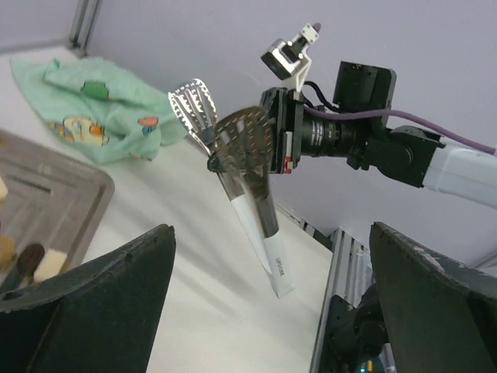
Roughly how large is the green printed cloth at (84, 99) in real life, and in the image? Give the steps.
Real size ~ 28.7 cm
Edge pixels: (20, 59), (159, 146)
Size in pixels = sqrt((159 - 20)**2 + (146 - 59)**2) = 164 px
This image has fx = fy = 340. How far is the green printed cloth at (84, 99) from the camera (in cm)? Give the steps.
Depth = focal length * real size / size in pixels = 340 * 28.7 / 164 = 59.5 cm
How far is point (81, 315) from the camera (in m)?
0.076
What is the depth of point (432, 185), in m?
0.389
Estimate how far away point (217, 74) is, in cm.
70.5
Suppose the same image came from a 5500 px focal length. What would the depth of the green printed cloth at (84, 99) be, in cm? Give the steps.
Depth = focal length * real size / size in pixels = 5500 * 28.7 / 164 = 962.5 cm
